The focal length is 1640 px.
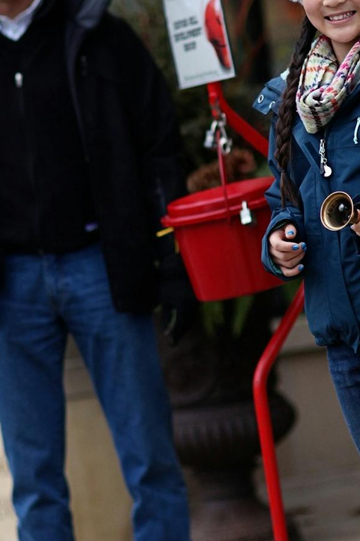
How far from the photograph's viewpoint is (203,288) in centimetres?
429

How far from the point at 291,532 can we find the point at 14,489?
1562mm

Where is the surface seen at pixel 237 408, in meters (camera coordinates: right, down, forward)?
(0.21, 0.50, 5.99)

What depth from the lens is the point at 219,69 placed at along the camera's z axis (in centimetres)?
438

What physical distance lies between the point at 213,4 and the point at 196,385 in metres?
2.05

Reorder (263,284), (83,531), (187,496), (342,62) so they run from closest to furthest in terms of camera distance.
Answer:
1. (342,62)
2. (263,284)
3. (187,496)
4. (83,531)

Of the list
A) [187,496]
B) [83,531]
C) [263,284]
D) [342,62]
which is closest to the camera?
[342,62]

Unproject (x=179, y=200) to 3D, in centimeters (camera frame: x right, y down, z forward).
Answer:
(0, -19, 435)

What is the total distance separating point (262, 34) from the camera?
7.21 meters

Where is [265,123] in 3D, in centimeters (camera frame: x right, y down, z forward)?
(38, -65, 718)

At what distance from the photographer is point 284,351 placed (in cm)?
720

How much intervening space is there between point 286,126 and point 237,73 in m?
2.54

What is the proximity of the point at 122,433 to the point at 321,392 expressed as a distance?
265 centimetres

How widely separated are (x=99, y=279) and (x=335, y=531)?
1972 mm

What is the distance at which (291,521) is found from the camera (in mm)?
6315

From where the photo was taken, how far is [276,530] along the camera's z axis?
14.0ft

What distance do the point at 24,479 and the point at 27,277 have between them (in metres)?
0.59

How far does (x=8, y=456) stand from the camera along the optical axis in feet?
15.9

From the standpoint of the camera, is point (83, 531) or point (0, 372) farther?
point (83, 531)

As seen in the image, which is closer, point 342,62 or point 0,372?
point 342,62

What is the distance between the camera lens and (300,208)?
3635 millimetres

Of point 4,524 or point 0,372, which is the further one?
point 4,524

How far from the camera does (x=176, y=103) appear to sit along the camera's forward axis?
19.6ft
